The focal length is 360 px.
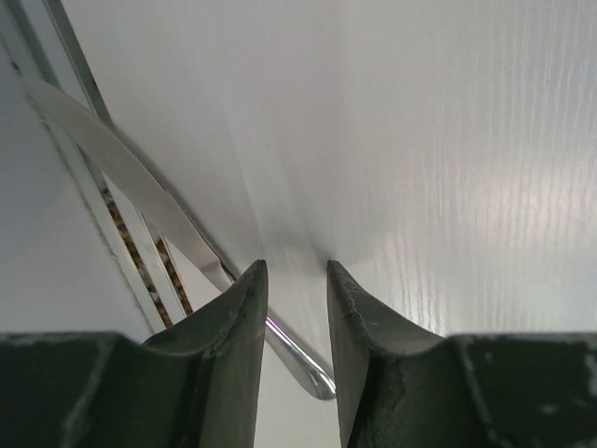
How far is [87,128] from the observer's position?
131mm

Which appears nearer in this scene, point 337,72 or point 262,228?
point 337,72

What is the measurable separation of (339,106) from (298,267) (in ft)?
0.222

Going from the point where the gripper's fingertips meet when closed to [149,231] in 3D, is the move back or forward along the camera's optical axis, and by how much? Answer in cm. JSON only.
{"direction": "forward", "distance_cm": 2.6}

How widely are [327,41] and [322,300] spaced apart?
10.3cm

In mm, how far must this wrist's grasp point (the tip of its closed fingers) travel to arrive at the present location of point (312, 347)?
51

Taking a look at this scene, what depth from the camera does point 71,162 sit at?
191mm

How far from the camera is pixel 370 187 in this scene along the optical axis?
133 millimetres

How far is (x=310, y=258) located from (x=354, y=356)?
0.078 m

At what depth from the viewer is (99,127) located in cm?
12.8

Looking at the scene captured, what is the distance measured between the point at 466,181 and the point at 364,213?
0.125 ft

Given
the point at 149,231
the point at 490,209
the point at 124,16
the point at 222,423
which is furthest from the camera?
the point at 149,231

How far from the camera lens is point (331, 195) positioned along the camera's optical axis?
0.447 feet

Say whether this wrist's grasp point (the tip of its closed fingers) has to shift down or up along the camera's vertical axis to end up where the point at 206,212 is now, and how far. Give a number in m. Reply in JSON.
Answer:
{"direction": "up", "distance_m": 0.023}

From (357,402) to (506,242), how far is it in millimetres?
100

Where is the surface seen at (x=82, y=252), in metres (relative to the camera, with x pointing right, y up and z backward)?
(-0.130, -0.016, -0.213)

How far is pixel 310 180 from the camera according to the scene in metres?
0.134

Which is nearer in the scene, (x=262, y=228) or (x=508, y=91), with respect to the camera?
(x=508, y=91)

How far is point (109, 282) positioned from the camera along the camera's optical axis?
0.229 m

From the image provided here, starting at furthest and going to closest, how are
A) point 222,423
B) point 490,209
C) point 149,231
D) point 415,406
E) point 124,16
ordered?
1. point 149,231
2. point 490,209
3. point 124,16
4. point 222,423
5. point 415,406

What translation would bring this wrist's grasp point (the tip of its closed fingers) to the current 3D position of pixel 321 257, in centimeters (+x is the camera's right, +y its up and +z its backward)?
(1.0, 0.5, -0.1)

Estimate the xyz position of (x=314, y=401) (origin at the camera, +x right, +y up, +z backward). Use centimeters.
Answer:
(0.7, -9.7, -19.8)

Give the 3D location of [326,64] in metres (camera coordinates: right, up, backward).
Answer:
(0.008, 0.050, -0.114)

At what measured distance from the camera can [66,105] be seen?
0.433 feet

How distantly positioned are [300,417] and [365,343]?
0.164m

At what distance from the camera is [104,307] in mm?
234

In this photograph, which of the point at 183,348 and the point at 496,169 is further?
the point at 496,169
